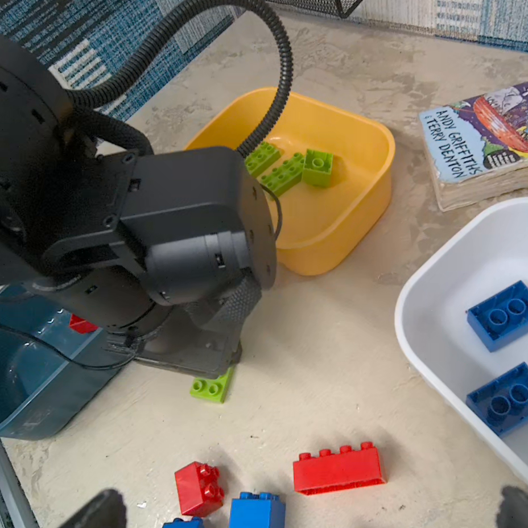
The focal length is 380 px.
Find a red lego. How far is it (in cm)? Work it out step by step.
Position in the image: (331, 471)
Endpoints: (293, 475), (379, 461)
Apparent size = √((379 − 293)² + (475 − 461)²) = 87 px
True size ≈ 6.6 cm
Distance = focal length × true size ÷ apparent size = 380 × 6.6 ÷ 87 = 28.8 cm
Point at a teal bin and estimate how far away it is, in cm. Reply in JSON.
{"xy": [31, 408], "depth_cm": 35.0}
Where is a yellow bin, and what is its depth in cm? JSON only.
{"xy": [338, 135], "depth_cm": 44.3}
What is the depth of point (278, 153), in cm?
50.8
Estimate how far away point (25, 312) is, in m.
0.458
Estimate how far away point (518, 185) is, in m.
0.371
